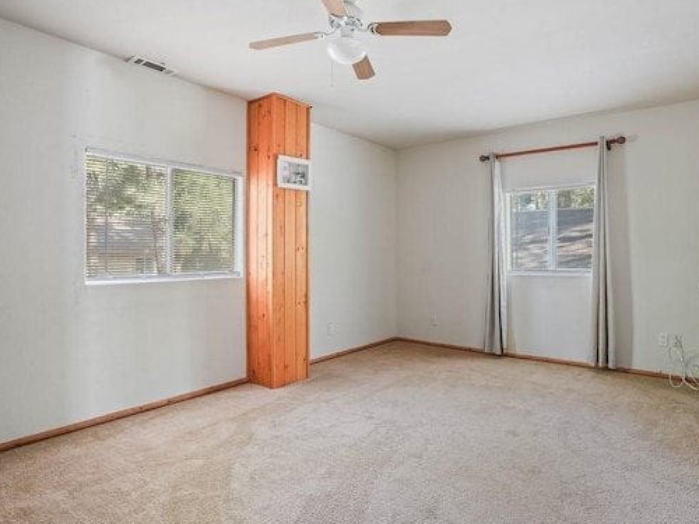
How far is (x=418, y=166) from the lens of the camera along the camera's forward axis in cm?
570

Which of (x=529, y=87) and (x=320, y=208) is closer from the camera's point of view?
(x=529, y=87)

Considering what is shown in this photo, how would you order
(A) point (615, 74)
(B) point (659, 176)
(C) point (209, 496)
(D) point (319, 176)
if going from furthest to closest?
1. (D) point (319, 176)
2. (B) point (659, 176)
3. (A) point (615, 74)
4. (C) point (209, 496)

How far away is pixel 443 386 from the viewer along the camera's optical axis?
152 inches

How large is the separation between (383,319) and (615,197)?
9.99 feet

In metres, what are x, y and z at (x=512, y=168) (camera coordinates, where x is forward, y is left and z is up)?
(4.87, -1.85, 1.06)

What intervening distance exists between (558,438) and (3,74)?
13.2ft

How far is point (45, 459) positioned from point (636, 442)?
349cm

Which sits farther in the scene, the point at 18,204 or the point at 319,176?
the point at 319,176

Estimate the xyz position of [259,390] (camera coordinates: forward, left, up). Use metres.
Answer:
(3.87, 0.77, -1.11)

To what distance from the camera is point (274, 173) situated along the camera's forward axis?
392 centimetres

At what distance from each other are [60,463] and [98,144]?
2027 mm

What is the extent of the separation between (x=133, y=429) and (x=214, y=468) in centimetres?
93

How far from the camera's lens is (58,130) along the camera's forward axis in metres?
3.01

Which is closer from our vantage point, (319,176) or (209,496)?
(209,496)

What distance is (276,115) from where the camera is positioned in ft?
12.9

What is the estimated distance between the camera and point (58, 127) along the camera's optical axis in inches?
118

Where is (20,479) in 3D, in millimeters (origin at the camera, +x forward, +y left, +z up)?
(2415, 1688, -1125)

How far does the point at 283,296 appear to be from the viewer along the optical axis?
402cm

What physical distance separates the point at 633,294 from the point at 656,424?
1.63m

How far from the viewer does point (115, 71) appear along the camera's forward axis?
3.27 metres

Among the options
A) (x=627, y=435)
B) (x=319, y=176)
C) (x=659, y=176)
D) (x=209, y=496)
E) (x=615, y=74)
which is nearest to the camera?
(x=209, y=496)

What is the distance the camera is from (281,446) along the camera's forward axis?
8.86 ft
